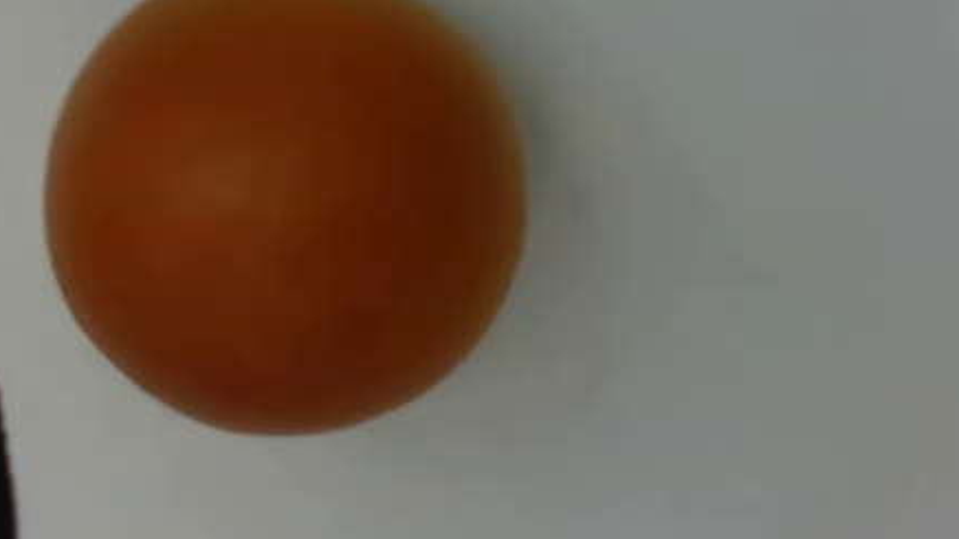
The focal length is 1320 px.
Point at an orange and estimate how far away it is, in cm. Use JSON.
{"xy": [289, 163], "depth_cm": 15.1}
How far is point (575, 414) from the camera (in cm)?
21.5
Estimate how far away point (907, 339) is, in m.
0.219
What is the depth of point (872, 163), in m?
0.217
